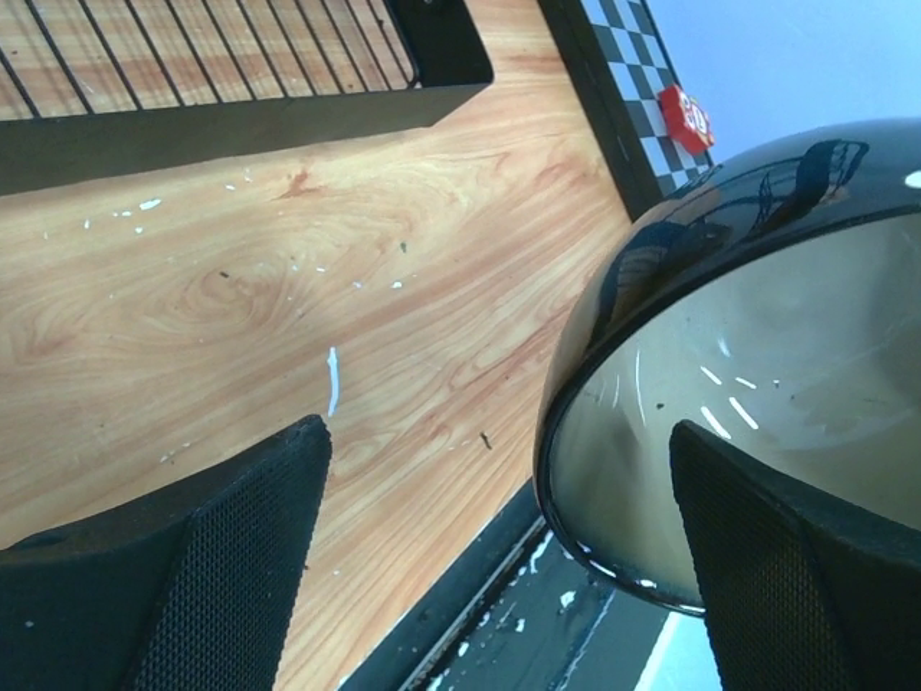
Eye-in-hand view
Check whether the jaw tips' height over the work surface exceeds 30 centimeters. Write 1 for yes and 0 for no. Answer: 0
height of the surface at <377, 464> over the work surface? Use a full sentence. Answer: The surface at <377, 464> is 0.0 centimeters above the work surface.
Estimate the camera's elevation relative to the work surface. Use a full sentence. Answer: The lens's height over the work surface is 25.0 centimeters.
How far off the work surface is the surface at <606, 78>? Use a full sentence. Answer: The surface at <606, 78> is 3.1 centimeters above the work surface.
